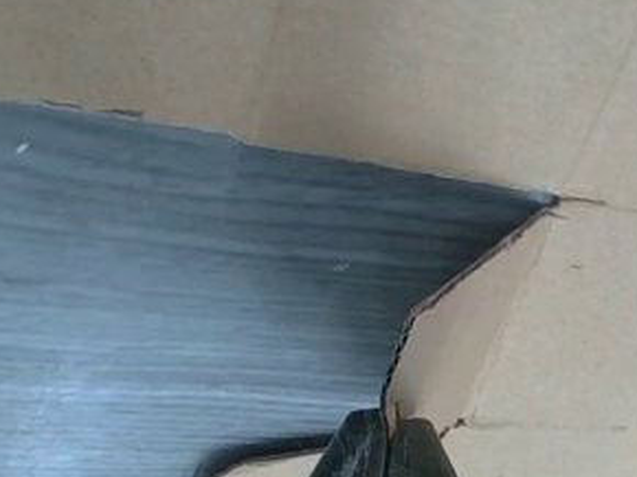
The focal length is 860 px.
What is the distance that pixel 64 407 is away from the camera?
0.541ft

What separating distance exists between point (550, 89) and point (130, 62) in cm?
6.8

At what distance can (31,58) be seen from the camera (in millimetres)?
126

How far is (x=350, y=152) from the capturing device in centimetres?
14.6

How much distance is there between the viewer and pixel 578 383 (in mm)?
192

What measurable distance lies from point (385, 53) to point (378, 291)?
1.89 inches

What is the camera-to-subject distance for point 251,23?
0.13 meters

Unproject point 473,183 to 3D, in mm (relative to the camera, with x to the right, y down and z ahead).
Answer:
(28, -10, 155)

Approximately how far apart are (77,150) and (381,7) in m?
0.05

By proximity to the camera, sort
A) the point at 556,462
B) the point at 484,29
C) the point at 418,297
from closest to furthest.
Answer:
the point at 484,29
the point at 418,297
the point at 556,462

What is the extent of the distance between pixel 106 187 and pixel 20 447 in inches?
2.39

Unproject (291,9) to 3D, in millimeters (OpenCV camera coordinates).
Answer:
(-4, -33, 130)

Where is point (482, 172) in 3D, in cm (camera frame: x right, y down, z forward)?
(2.9, -1.2, 15.4)

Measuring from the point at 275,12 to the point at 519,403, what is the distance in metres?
0.11

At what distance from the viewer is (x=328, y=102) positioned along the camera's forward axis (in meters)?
0.14

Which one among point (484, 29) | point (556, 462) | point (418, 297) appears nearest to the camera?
point (484, 29)

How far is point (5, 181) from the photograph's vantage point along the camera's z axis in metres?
0.14

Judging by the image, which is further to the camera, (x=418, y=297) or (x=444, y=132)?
(x=418, y=297)

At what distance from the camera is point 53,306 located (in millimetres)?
152

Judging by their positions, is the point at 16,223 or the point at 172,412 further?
the point at 172,412

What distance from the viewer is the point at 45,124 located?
13.3cm
